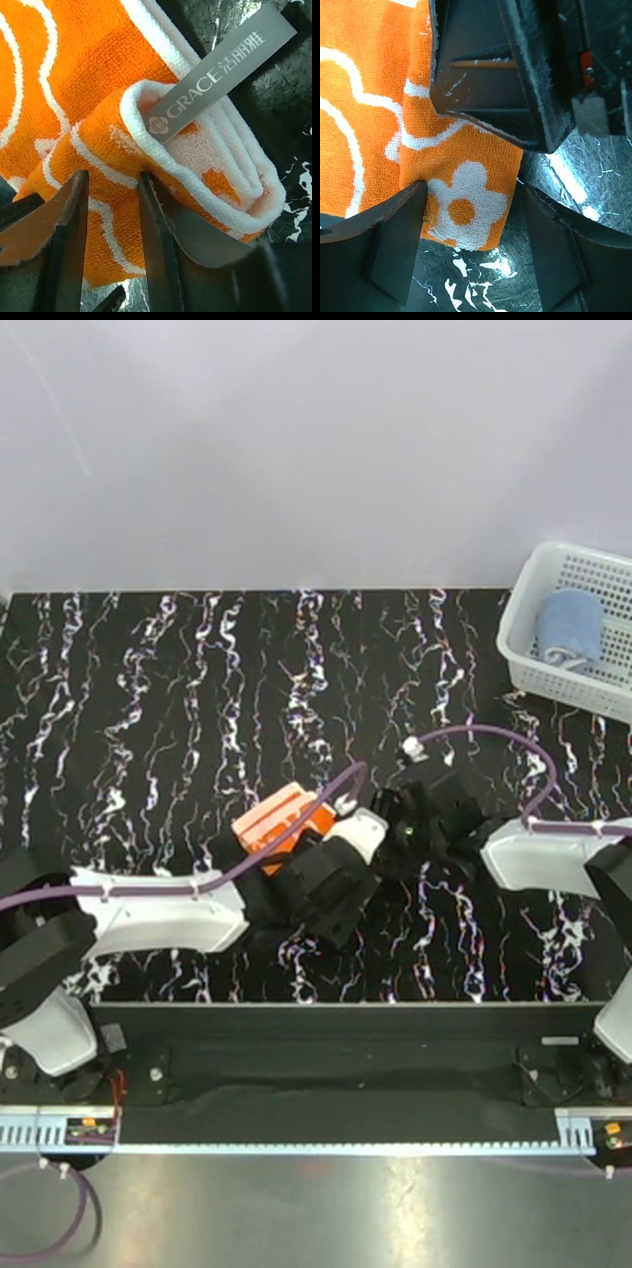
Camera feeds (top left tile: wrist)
How much length does the grey label seen at (219, 70) have in cm?
=> 5.4 cm
For a two-finger grasp, how wide is the grey label seen at (219, 70) in cm?
=> 1.3 cm
